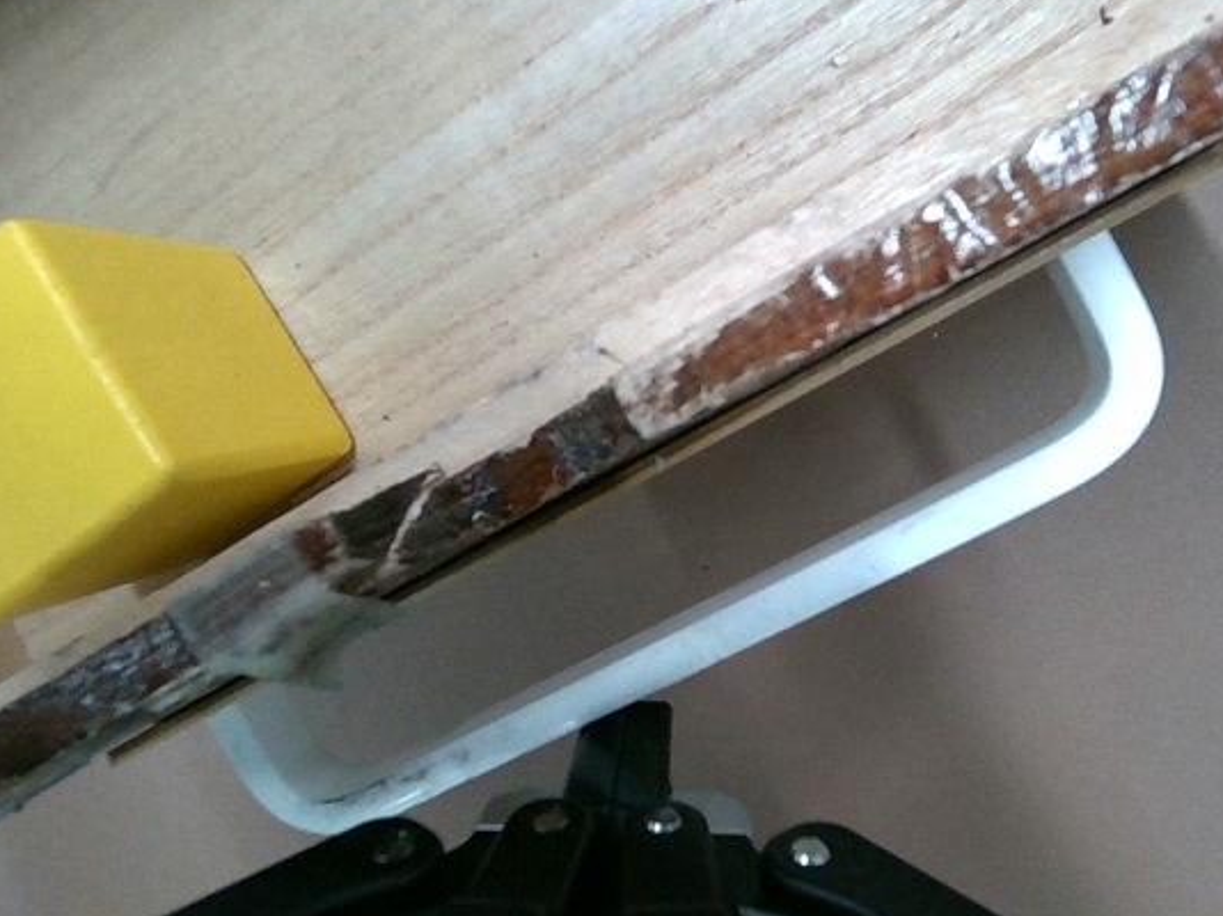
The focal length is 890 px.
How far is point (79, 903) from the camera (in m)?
0.349
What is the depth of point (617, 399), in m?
0.101
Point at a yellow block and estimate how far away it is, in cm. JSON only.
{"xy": [136, 408], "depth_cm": 13.8}
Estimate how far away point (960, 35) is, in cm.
14.7
